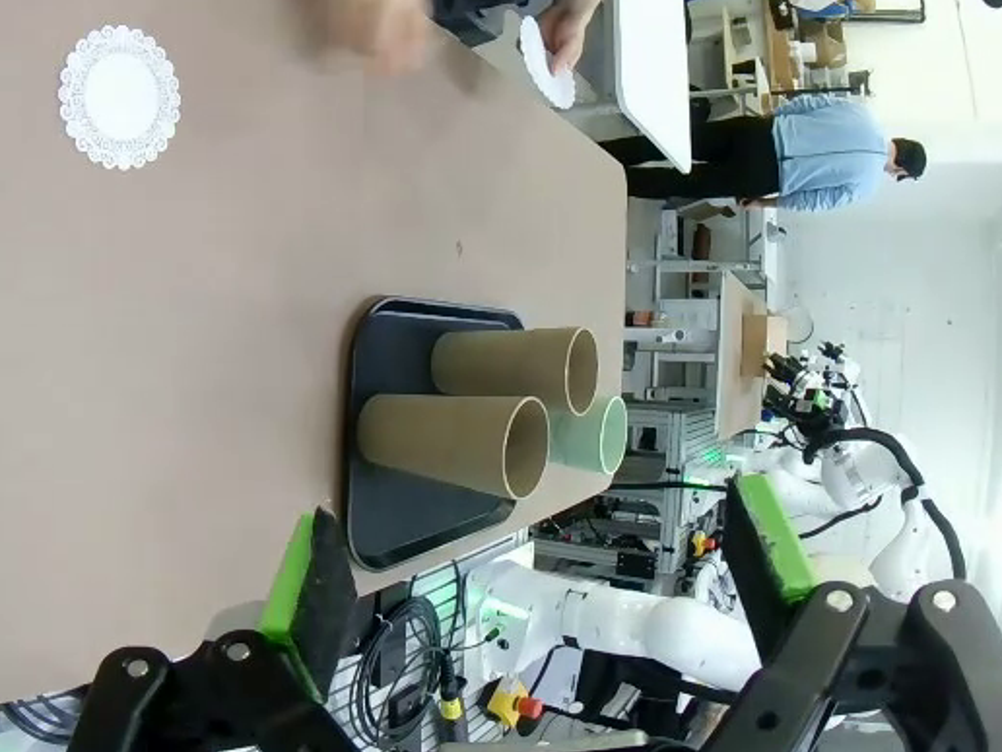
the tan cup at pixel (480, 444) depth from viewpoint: 54.7 centimeters
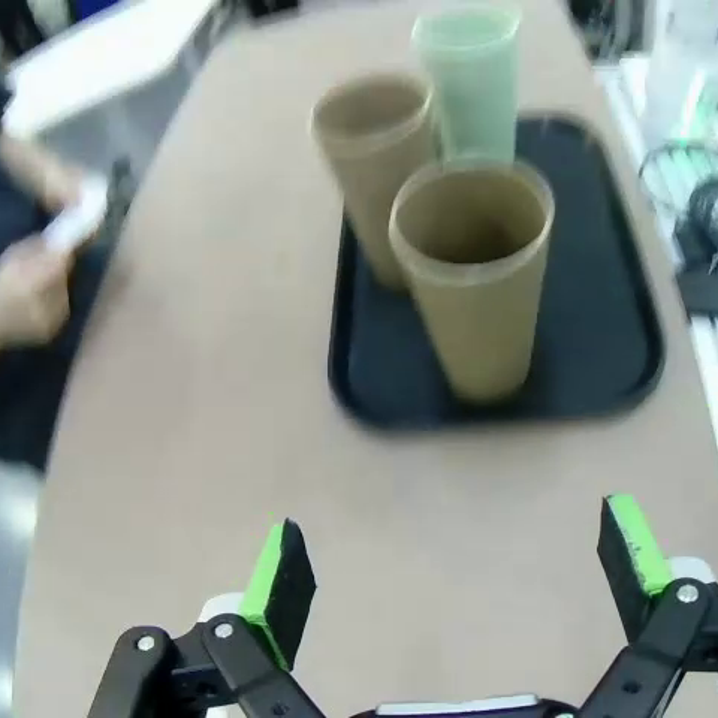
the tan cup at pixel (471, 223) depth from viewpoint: 33.1 centimeters
